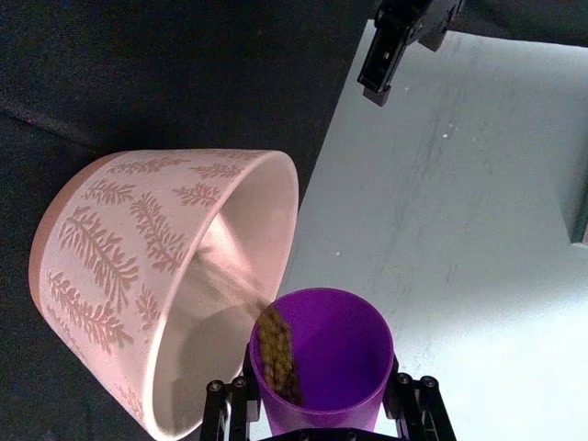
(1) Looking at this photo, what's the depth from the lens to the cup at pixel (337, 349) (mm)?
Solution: 166 mm
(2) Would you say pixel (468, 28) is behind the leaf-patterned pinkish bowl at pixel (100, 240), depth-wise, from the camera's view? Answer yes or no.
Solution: yes
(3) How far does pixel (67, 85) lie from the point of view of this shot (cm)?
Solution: 14.0 cm
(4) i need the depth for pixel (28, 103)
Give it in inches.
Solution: 5.1 in
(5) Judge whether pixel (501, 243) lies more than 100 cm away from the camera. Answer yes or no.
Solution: no
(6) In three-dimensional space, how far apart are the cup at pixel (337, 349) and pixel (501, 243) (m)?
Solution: 0.707 m
